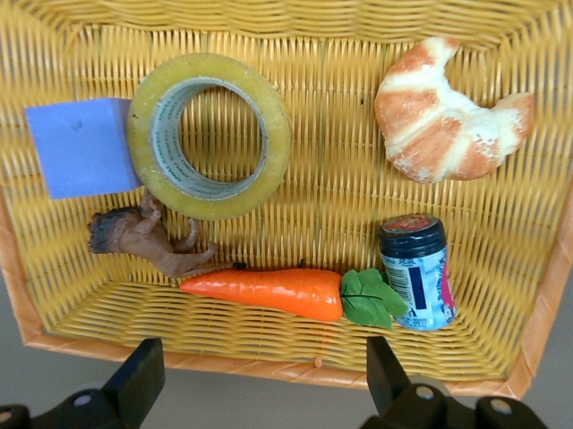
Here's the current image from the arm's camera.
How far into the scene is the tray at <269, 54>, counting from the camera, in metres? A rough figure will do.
0.26 m
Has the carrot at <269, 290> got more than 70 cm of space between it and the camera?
no
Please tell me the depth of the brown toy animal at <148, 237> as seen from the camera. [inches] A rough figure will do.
11 in
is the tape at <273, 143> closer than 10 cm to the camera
no
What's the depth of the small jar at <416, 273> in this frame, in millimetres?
247 mm
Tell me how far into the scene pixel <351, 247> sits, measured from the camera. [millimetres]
295 mm
